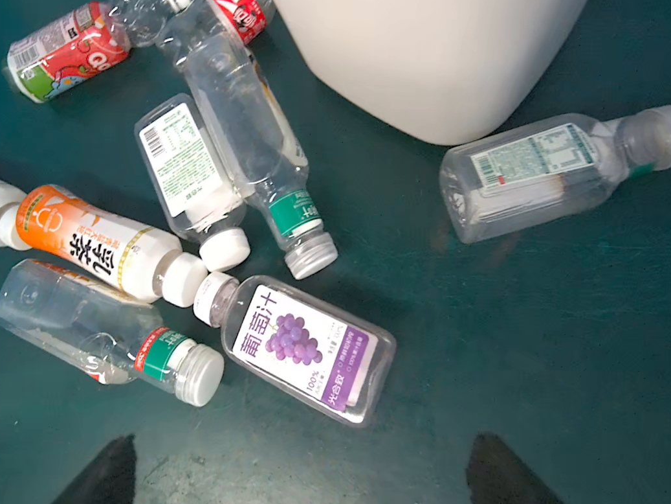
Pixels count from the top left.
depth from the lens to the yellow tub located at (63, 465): yellow tub not found
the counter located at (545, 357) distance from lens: 33.0 cm
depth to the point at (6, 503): 38.6 cm
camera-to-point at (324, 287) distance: 36.8 cm
